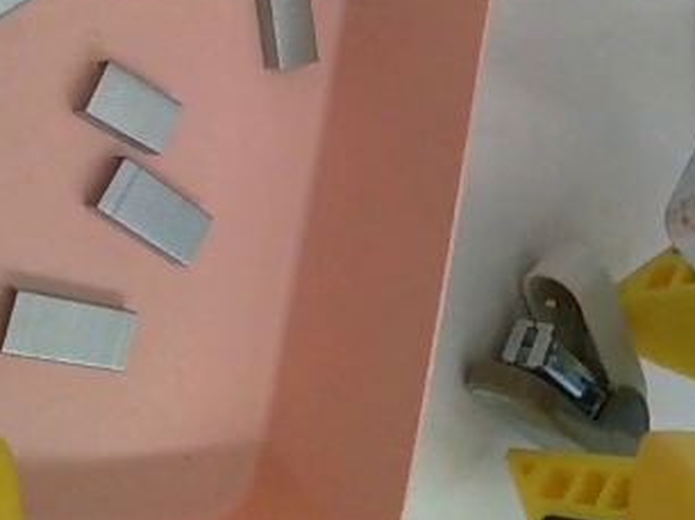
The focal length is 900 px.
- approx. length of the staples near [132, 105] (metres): 0.019
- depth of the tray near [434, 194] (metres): 0.197
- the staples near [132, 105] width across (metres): 0.013
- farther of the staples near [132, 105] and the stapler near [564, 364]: stapler
